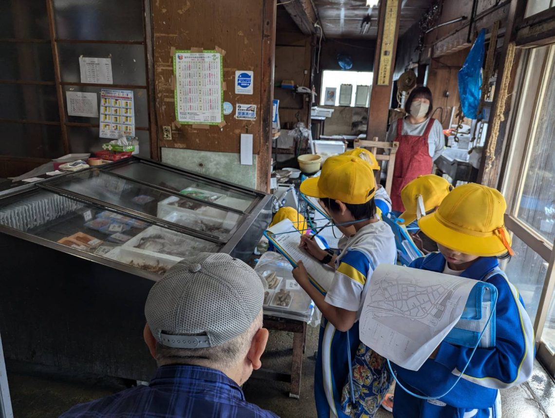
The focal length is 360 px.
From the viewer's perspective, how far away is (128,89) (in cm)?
407

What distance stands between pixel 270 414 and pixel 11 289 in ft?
7.19

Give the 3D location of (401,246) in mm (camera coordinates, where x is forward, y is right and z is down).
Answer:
(2576, 889, 267)

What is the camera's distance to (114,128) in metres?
4.20

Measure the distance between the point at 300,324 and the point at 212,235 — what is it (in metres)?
0.92

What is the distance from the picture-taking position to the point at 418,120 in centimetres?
458

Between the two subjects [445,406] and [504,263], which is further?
[504,263]

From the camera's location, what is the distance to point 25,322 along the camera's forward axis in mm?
2441

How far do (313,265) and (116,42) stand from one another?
343cm

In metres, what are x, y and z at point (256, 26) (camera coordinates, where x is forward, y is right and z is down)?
(3.61, -0.21, -1.83)

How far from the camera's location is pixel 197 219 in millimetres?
3082

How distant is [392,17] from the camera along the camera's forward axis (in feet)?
13.0

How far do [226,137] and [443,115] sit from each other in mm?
6090

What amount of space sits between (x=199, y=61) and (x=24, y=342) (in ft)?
9.66

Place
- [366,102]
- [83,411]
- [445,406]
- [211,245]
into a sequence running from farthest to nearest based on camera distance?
[366,102] > [211,245] > [445,406] > [83,411]

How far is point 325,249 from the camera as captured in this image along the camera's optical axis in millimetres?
2682

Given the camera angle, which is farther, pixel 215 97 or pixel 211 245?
pixel 215 97

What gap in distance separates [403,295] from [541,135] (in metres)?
3.14

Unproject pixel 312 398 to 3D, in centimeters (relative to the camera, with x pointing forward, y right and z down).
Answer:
(272, 26, 144)

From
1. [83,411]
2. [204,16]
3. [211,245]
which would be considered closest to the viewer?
[83,411]

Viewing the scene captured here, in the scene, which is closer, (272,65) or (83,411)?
(83,411)

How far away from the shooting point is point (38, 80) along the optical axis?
13.8 ft

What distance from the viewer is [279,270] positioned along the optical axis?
2.78 metres
